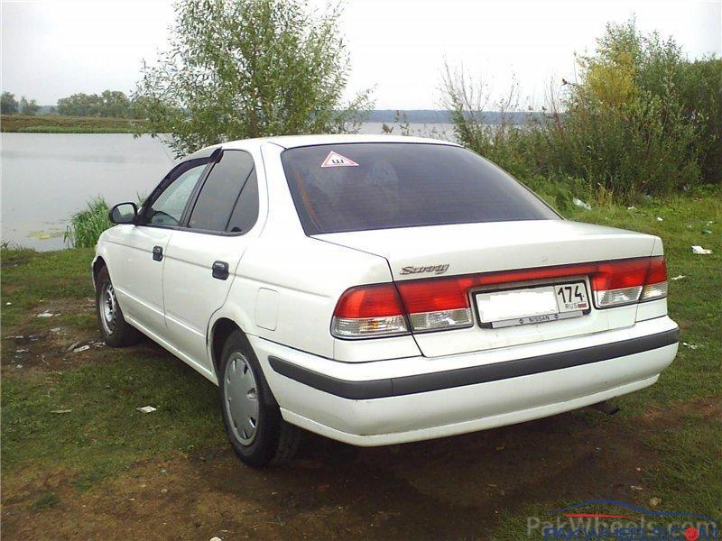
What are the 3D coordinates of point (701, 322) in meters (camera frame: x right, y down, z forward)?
(2.77, 0.42, 5.86)

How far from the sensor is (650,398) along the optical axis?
14.0 ft

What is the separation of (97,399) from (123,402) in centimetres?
19

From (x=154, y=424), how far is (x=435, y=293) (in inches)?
84.6

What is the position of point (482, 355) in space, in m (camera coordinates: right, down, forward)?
(0.47, 0.33, 2.79)

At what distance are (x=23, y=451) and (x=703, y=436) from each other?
351 centimetres

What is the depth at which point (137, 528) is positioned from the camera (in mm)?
2955

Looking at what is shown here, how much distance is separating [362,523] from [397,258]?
3.69ft

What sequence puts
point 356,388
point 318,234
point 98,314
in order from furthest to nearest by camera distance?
point 98,314
point 318,234
point 356,388

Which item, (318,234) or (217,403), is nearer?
(318,234)

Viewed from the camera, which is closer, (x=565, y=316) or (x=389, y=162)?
(x=565, y=316)

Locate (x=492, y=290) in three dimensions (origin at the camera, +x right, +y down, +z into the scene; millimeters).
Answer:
(520, 80, 2857)

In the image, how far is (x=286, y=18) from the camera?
10625 mm

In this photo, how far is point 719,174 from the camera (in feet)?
49.7

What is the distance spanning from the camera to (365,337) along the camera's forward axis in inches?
106

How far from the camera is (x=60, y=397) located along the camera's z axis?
15.1 feet

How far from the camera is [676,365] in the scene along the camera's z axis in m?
4.84

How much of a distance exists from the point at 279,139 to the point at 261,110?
686 centimetres

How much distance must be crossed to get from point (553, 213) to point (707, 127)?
1327cm

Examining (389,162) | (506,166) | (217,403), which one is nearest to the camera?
(389,162)

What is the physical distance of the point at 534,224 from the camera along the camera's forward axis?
3396mm

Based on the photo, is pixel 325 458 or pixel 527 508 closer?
pixel 527 508

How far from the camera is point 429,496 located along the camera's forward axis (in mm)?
3180
